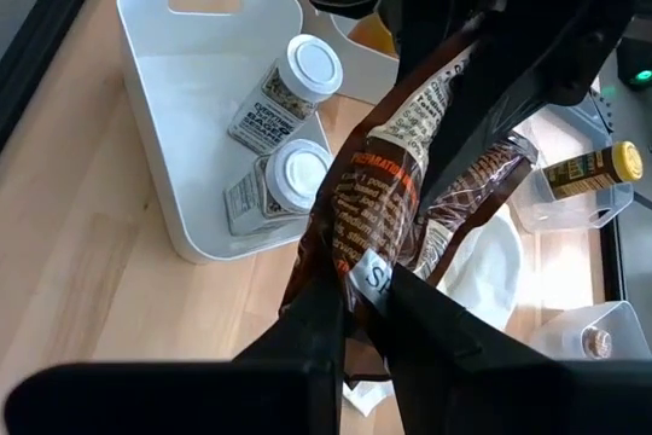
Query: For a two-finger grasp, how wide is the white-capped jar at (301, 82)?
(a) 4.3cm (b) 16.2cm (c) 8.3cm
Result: a
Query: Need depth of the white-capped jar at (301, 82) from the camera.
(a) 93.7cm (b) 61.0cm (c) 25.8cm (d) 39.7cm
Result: c
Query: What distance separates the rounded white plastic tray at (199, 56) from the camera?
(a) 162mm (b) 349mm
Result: b
